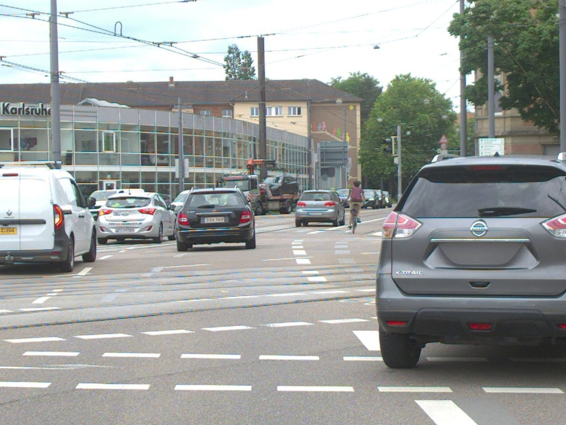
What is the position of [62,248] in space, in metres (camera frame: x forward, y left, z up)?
(25.04, 3.56, -0.57)

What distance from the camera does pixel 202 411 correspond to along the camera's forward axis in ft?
32.9

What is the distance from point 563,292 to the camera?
35.8 ft

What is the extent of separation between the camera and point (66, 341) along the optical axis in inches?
554

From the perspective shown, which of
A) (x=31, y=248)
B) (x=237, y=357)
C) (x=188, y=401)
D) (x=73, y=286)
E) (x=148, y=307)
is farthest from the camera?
(x=31, y=248)

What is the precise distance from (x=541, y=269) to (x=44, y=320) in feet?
21.1

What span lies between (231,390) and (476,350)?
183 cm

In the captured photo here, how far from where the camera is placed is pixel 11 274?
25327 mm

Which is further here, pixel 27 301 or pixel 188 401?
pixel 27 301

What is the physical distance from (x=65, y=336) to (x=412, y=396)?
15.0ft

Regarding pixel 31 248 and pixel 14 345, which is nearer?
pixel 14 345

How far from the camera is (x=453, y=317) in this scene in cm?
1106

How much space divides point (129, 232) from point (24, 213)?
16983 millimetres

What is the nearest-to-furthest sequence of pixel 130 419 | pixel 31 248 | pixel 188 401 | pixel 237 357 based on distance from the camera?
pixel 130 419 → pixel 188 401 → pixel 237 357 → pixel 31 248

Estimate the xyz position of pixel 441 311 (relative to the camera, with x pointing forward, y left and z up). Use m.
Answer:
(11.06, -1.12, -0.70)

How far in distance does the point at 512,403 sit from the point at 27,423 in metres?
3.31

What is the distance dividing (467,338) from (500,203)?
8.30 ft

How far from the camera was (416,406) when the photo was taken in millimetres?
10326

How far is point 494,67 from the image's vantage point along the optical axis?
7225 centimetres

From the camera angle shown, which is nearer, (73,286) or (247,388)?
(247,388)

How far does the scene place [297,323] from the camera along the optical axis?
15788 millimetres

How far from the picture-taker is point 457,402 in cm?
1063

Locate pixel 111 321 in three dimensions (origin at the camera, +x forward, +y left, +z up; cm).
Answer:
(1587, 175, -111)
